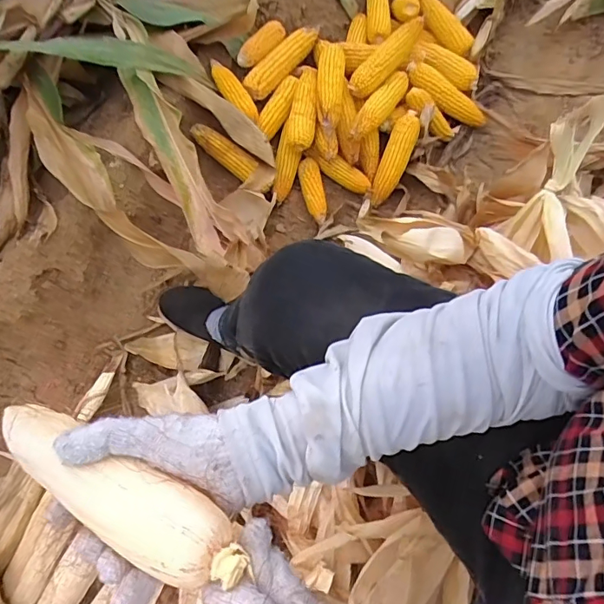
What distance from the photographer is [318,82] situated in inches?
39.42

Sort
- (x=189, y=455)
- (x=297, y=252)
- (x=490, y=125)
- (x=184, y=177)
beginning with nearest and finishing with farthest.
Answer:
(x=189, y=455)
(x=297, y=252)
(x=184, y=177)
(x=490, y=125)

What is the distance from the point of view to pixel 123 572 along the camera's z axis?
1.024 feet

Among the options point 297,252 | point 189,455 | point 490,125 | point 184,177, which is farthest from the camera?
point 490,125

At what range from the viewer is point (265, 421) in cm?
35.2

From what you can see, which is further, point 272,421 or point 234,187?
point 234,187

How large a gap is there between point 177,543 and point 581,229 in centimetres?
70.0

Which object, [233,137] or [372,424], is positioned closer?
[372,424]

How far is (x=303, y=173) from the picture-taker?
3.357ft

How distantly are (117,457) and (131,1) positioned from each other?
0.939m

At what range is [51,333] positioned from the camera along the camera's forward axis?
85.4 cm

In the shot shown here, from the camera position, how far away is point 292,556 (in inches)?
26.70

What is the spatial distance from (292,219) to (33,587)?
0.761 metres

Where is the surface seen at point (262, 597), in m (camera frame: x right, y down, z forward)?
(-0.025, 0.188, 0.309)

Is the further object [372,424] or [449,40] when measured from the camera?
[449,40]

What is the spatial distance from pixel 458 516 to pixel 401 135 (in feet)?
2.584

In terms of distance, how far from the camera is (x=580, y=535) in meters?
0.275

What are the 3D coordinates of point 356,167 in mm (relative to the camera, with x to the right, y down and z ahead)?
(115, -284, 1024)

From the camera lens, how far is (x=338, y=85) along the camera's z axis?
0.991 metres

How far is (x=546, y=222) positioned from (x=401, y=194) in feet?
1.428

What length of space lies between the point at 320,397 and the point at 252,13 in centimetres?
86.6

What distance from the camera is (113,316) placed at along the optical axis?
2.972ft

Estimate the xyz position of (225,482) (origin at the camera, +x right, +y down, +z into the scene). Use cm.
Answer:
(-5.4, 12.6, 33.9)
